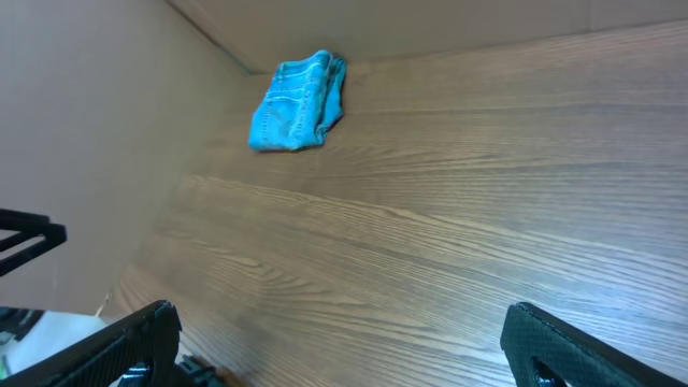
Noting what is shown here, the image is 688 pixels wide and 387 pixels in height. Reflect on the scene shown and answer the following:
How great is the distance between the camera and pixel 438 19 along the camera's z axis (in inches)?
26.29

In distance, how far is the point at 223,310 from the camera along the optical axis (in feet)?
2.222

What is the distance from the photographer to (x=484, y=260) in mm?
481

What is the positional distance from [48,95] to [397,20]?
2.541ft

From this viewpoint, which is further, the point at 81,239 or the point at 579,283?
the point at 81,239

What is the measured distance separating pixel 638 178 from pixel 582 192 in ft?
0.204

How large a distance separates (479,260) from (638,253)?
17.4cm

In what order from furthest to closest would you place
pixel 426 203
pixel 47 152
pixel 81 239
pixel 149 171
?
1. pixel 149 171
2. pixel 81 239
3. pixel 47 152
4. pixel 426 203

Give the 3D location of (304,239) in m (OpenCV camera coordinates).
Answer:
(-0.068, 0.090, 0.664)

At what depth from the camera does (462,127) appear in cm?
61.1

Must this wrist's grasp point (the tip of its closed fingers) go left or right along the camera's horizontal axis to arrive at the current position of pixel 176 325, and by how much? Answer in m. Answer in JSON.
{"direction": "left", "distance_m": 0.044}

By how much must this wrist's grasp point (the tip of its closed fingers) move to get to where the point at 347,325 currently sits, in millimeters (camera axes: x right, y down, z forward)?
(11, 170, 439)

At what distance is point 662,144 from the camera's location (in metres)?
0.442

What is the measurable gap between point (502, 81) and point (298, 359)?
586mm

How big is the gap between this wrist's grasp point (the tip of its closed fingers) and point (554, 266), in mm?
438

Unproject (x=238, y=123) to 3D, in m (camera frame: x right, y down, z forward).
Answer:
(-0.299, -0.200, 1.014)

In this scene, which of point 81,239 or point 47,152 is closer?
point 47,152

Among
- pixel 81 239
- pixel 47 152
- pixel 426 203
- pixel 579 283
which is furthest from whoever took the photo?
pixel 81 239

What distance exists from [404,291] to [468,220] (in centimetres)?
14.2

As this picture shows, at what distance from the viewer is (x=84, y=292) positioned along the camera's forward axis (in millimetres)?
866

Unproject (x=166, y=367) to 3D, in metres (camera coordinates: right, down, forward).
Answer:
(-0.045, 0.045, 0.089)

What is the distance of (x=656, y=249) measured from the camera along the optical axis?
39.3 cm

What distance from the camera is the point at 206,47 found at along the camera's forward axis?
1038 mm

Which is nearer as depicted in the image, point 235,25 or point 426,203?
point 426,203

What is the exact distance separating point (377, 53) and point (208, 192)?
0.551m

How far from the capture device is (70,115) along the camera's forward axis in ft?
2.617

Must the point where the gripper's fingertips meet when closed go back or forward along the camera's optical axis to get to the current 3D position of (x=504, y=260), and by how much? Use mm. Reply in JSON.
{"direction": "forward", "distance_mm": 374}
